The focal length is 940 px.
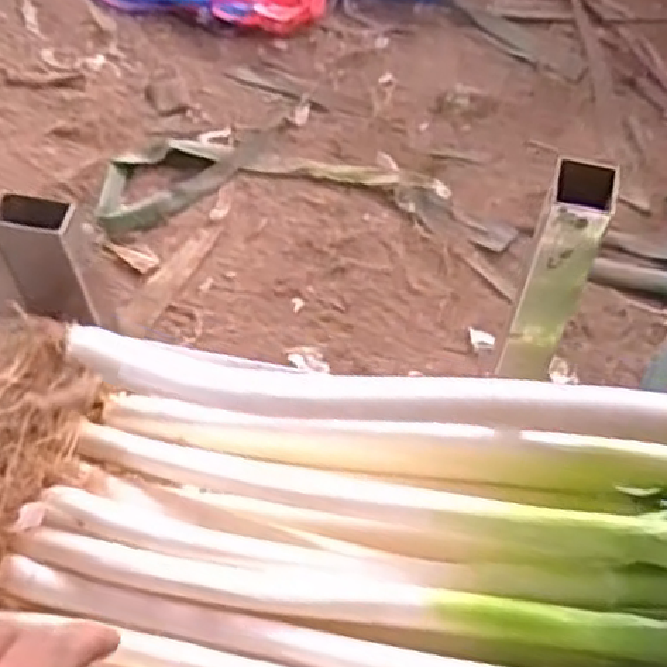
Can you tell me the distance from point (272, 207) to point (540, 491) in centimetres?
44.5

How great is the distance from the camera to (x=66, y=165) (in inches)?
35.24

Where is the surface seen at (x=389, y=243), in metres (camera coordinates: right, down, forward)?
(0.051, -0.080, 0.859)

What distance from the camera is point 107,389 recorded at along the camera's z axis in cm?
53.0

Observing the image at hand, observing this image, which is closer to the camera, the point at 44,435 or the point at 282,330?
the point at 44,435

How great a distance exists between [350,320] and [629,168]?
1.032ft

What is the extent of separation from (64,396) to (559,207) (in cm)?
22.3

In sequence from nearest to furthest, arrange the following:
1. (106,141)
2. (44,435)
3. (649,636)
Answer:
(649,636) → (44,435) → (106,141)

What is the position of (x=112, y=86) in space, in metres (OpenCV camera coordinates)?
(-0.216, -0.238, 0.943)

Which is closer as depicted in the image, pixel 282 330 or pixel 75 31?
pixel 282 330

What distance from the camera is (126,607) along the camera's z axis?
1.527 ft

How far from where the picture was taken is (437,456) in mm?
518

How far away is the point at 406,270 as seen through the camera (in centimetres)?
84.6

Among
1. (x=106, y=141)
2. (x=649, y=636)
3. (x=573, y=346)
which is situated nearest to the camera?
(x=649, y=636)

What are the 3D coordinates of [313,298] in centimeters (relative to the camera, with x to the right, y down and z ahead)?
(-1.7, -2.9, 82.8)

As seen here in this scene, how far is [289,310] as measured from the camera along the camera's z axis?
0.820 meters

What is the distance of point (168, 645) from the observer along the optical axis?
0.462m

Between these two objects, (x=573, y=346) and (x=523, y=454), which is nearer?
(x=523, y=454)

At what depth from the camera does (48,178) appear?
2.890 feet

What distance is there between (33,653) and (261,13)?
31.69 inches

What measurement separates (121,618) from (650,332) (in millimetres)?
540

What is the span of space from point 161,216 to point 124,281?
7.7cm

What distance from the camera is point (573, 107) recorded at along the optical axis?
0.941m
